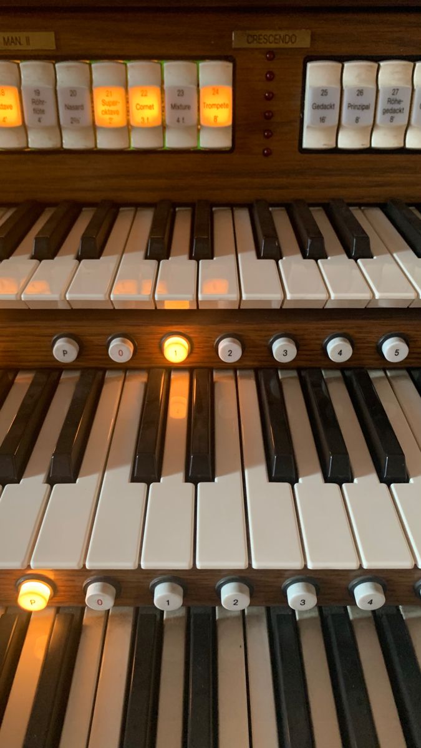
[INFO] camera depth of the black key at [375, 427]: 415 mm
[INFO] camera depth of the white key at [223, 490]: 393 mm
[INFO] camera depth of the illuminated stop tab at [110, 104]: 473 mm
[INFO] camera depth of pixel [87, 333]: 447 mm
[INFO] camera depth of pixel [22, 314]: 446 mm
